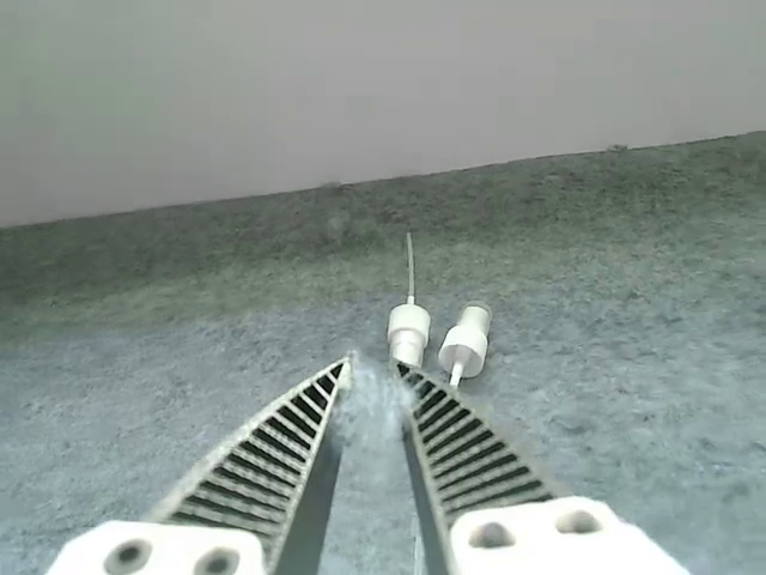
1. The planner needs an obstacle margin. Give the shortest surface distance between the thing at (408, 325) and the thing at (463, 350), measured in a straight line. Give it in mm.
9
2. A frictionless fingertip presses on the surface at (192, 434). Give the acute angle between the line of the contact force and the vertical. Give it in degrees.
0
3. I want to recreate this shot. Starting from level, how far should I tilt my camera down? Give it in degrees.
38
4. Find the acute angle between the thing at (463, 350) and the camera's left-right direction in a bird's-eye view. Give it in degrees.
61
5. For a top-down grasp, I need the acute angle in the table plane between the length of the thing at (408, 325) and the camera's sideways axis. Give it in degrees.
84
